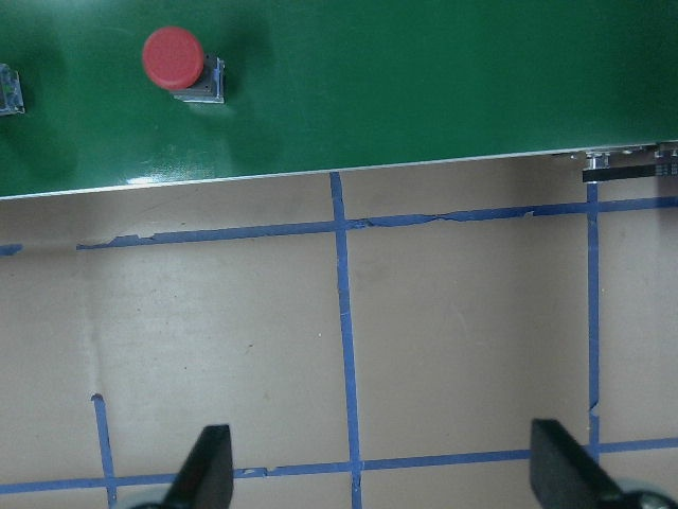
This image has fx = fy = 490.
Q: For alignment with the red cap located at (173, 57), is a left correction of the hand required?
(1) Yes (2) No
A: (1) Yes
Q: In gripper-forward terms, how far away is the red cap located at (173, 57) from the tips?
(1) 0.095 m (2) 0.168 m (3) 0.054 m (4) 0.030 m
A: (2) 0.168 m
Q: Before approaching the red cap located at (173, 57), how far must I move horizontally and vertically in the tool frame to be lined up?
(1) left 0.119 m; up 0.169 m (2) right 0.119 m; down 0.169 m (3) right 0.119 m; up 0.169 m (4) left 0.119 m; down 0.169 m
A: (1) left 0.119 m; up 0.169 m
